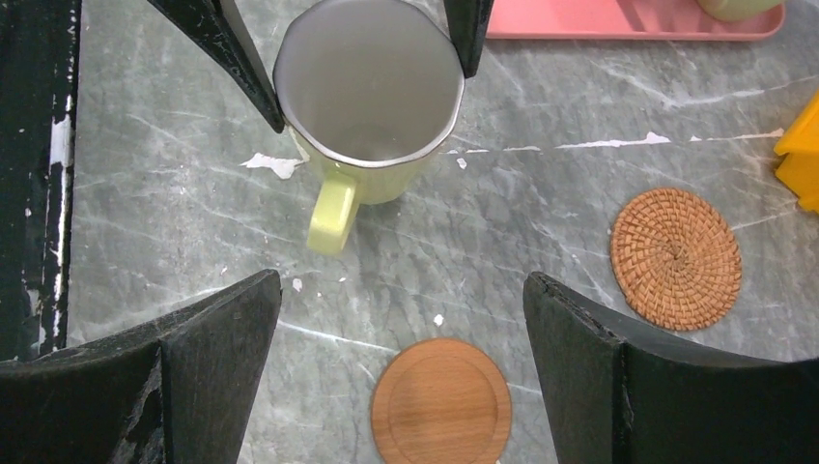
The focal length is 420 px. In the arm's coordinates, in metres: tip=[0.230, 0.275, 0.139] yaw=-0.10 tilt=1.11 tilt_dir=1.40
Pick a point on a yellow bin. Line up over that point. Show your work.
Yellow bin: pixel (797, 147)
Spot straight below the gripper: (378, 304)
Error right in the image ≈ 0.304 m
Error up in the image ≈ 0.116 m
Image right, in the arm's axes = (cos(yaw), sin(yaw)) = (cos(-0.10), sin(-0.10)) = (0.995, -0.100)
Image up, in the arm's axes = (-sin(yaw), cos(yaw)) = (0.100, 0.995)
Move = error right · image right + error up · image up = 0.304 · (0.995, -0.100) + 0.116 · (0.100, 0.995) = (0.314, 0.085) m
Goal = tip + move = (0.230, 0.275) + (0.314, 0.085) = (0.544, 0.360) m
Distance to move = √(0.314² + 0.085²) = 0.325 m
Lined up already (within 0.02 m)? 0.325 ≥ 0.02, so no
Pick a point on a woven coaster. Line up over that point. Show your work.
Woven coaster: pixel (675, 250)
Spot straight below the gripper: (378, 304)
Error right in the image ≈ 0.220 m
Error up in the image ≈ 0.042 m
Image right, in the arm's axes = (cos(yaw), sin(yaw)) = (cos(-0.10), sin(-0.10)) = (0.995, -0.100)
Image up, in the arm's axes = (-sin(yaw), cos(yaw)) = (0.100, 0.995)
Move = error right · image right + error up · image up = 0.220 · (0.995, -0.100) + 0.042 · (0.100, 0.995) = (0.223, 0.020) m
Goal = tip + move = (0.230, 0.275) + (0.223, 0.020) = (0.453, 0.295) m
Distance to move = √(0.223² + 0.020²) = 0.224 m
Lined up already (within 0.02 m)? 0.224 ≥ 0.02, so no
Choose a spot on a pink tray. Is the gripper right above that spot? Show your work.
Pink tray: pixel (547, 21)
Spot straight below the gripper: (378, 304)
Error right in the image ≈ 0.130 m
Error up in the image ≈ 0.227 m
Image right, in the arm's axes = (cos(yaw), sin(yaw)) = (cos(-0.10), sin(-0.10)) = (0.995, -0.100)
Image up, in the arm's axes = (-sin(yaw), cos(yaw)) = (0.100, 0.995)
Move = error right · image right + error up · image up = 0.130 · (0.995, -0.100) + 0.227 · (0.100, 0.995) = (0.152, 0.213) m
Goal = tip + move = (0.230, 0.275) + (0.152, 0.213) = (0.382, 0.488) m
Distance to move = √(0.152² + 0.213²) = 0.262 m
Lined up (within 0.02 m)? 0.262 ≥ 0.02, so no
